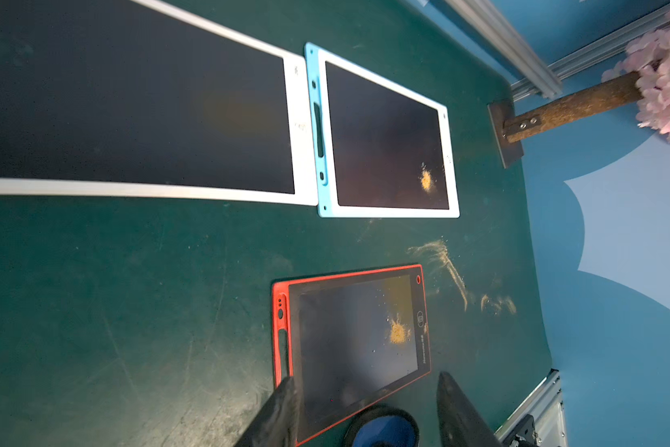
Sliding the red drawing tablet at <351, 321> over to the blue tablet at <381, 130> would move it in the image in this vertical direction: up.
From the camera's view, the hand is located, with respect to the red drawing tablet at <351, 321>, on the right.
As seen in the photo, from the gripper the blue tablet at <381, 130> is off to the right.
